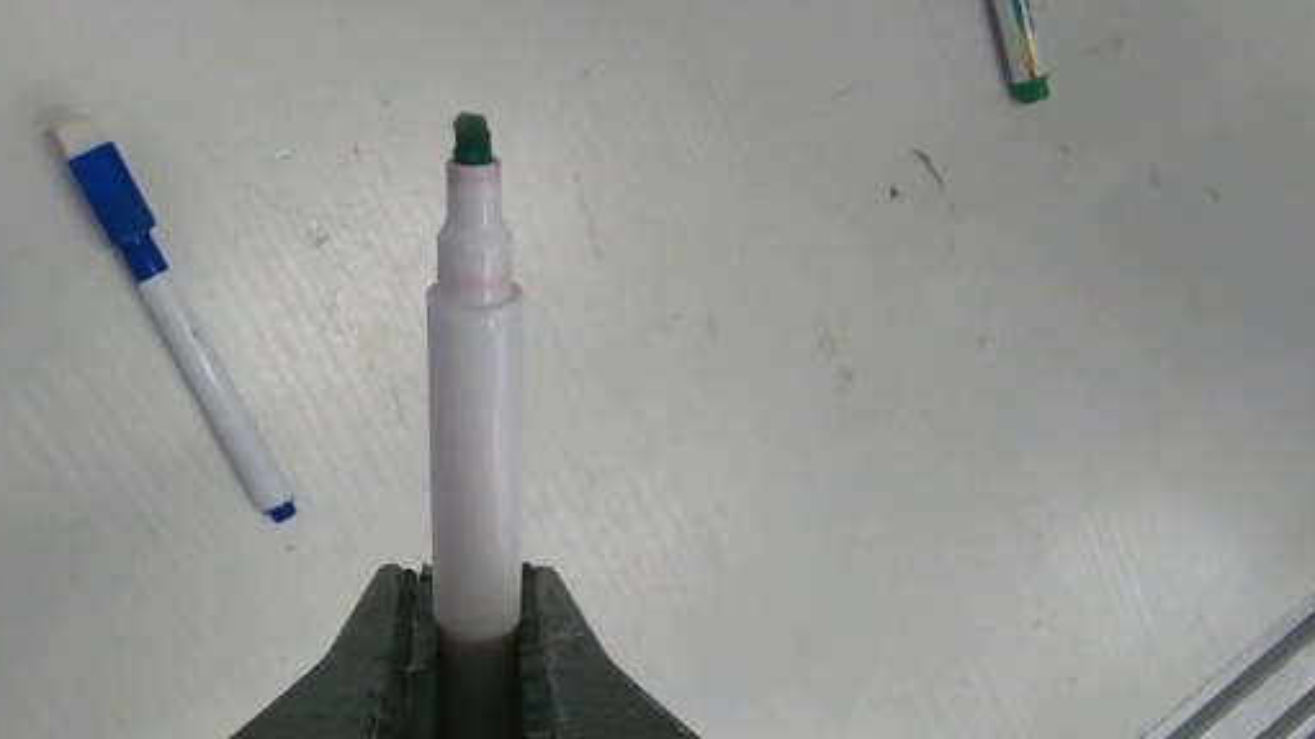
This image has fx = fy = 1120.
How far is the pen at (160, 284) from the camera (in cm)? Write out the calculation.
Actual size ≈ 11.2 cm
Opposite edges: (72, 121), (286, 517)
Size in the image = √((286 − 72)² + (517 − 121)²) = 450 px
Depth = focal length × actual size / size in the image = 1120 × 11.2 / 450 = 27.9 cm
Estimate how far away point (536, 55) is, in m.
0.311
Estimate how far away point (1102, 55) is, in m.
0.376
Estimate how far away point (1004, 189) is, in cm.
36.9
